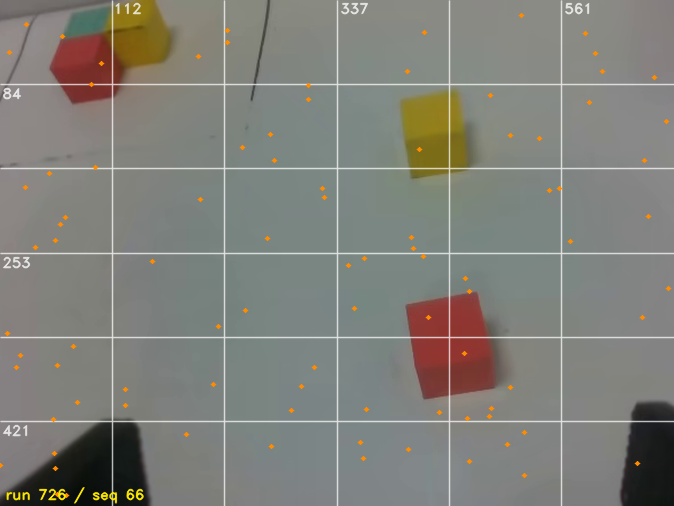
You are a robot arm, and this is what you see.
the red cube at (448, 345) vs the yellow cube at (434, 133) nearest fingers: The red cube
